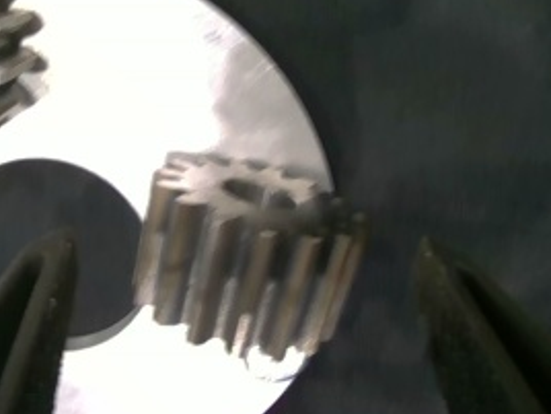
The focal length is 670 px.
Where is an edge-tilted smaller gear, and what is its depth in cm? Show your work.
Position in the image: (239, 277)
Edge pixels: (137, 247), (359, 267)
Apparent size = sqrt((359 - 137)**2 + (267 - 247)**2) = 223 px
Physical size ~ 4.0 cm
Depth = focal length * physical size / apparent size = 670 * 4.0 / 223 = 12.0 cm
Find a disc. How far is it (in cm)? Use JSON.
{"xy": [147, 91], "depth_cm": 14.0}
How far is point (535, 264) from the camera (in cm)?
16.5
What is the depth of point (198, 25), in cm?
13.4
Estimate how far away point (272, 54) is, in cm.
14.5
